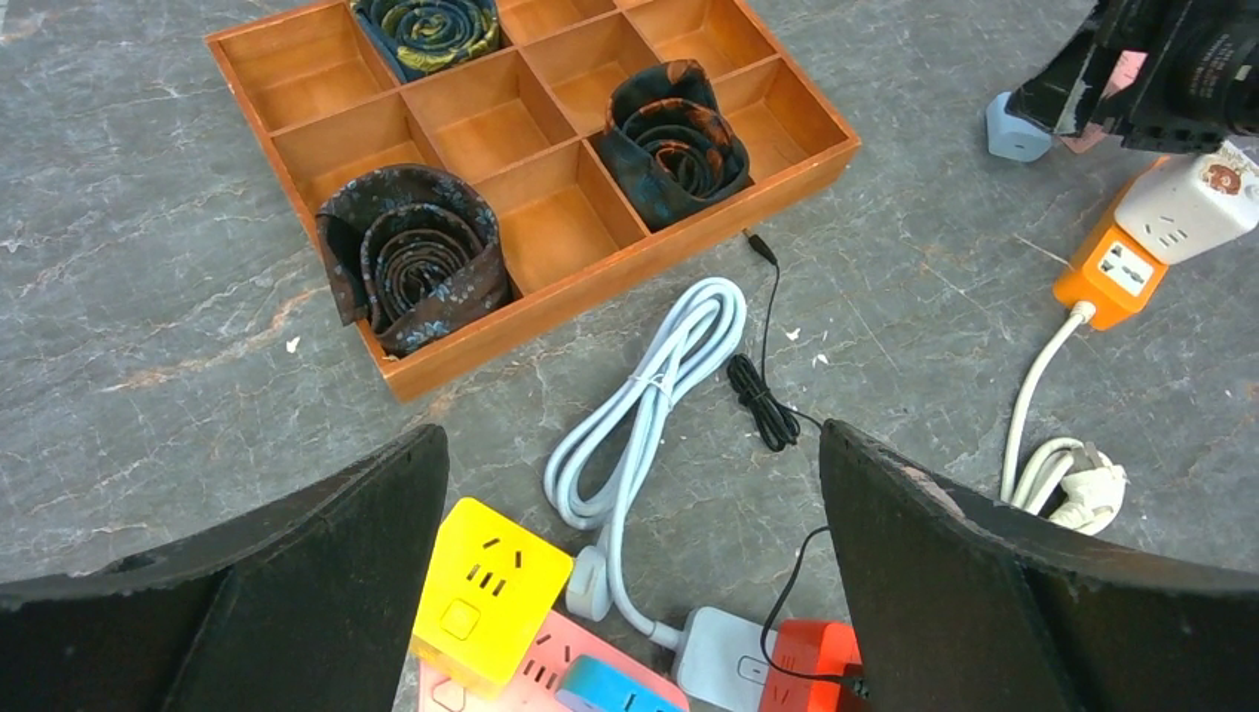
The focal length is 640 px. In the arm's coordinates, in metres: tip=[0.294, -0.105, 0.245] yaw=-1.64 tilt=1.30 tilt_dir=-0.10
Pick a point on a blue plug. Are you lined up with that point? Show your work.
Blue plug: at (596, 683)
Where the gripper would land if lowered straight down: (583, 549)
Gap right in the picture ~ 0.004 m
Gap up in the picture ~ -0.060 m
Picture right, in the arm's axes = (cos(yaw), sin(yaw)) = (cos(-1.64), sin(-1.64)) = (-0.069, -0.998)
Picture up, in the arm's axes = (-sin(yaw), cos(yaw)) = (0.998, -0.069)
Move = gap right * picture right + gap up * picture up = 0.004 * (-0.069, -0.998) + (-0.060) * (0.998, -0.069) = (-0.060, 0.000) m
New position = tip + move = (0.294, -0.105) + (-0.060, 0.000) = (0.234, -0.105) m
Length of the move = sqrt((-0.060)**2 + 0.000**2) = 0.060 m
Lined up (within 0.02 m)? 0.060 >= 0.02, so no
